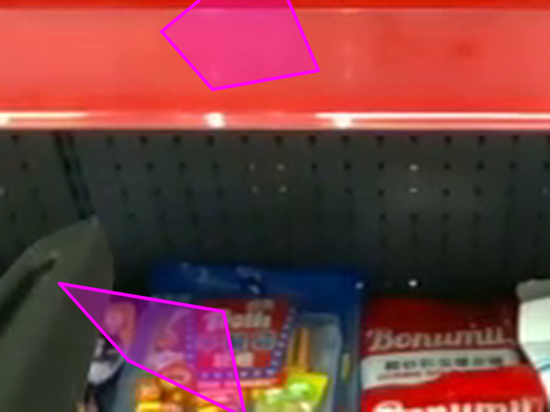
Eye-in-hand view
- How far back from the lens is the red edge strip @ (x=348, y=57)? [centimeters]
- 27.6 centimetres
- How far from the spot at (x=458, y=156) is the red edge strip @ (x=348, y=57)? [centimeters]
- 39.7 centimetres
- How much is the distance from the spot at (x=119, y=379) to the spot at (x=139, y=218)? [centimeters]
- 13.1 centimetres
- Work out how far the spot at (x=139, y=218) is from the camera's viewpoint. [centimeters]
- 72.0 centimetres
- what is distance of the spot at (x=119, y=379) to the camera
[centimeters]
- 65.2 centimetres
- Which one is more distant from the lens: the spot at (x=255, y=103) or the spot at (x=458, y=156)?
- the spot at (x=458, y=156)
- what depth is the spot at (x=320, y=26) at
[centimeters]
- 27.6 centimetres
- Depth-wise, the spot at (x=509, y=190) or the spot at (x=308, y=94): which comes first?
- the spot at (x=308, y=94)
